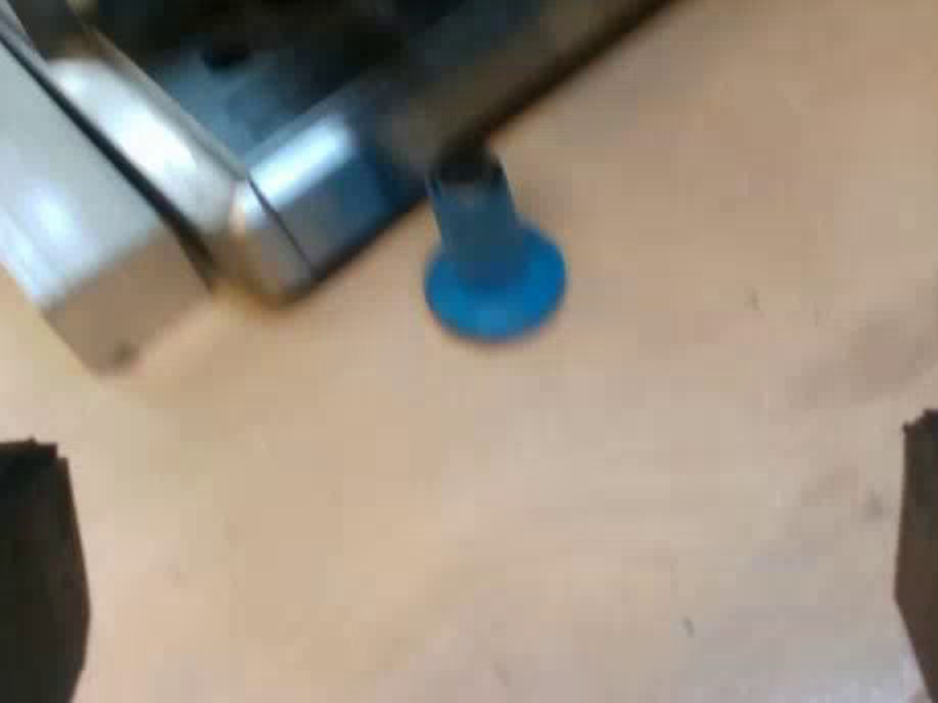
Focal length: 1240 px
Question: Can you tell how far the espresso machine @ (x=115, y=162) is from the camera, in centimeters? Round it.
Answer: 46

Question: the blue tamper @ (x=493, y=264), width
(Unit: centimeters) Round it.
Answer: 5

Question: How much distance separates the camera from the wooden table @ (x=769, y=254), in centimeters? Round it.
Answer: 43

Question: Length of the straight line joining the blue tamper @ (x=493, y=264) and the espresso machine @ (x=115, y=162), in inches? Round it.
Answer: 6

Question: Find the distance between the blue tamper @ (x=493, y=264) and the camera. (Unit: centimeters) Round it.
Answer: 41

